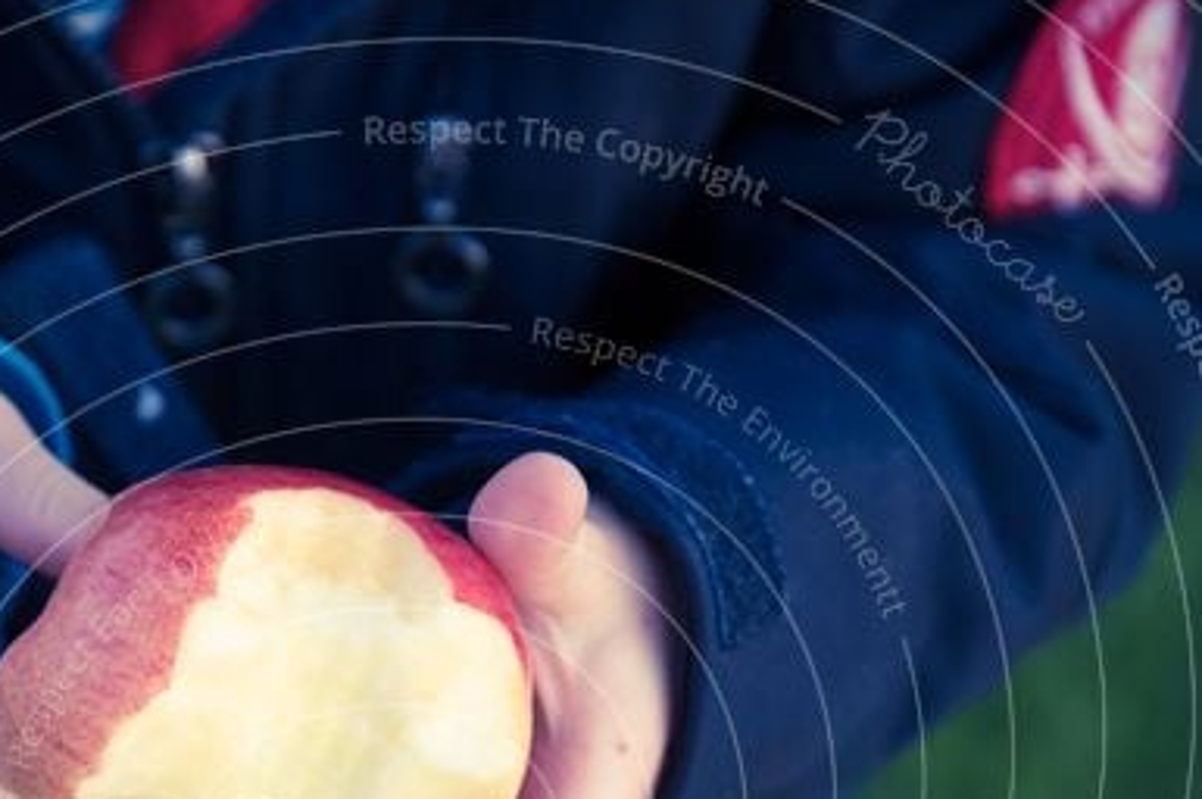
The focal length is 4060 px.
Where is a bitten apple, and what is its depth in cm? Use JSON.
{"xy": [273, 697], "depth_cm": 58.6}
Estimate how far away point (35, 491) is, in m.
0.618
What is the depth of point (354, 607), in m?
0.587
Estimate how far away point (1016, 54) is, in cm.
66.1
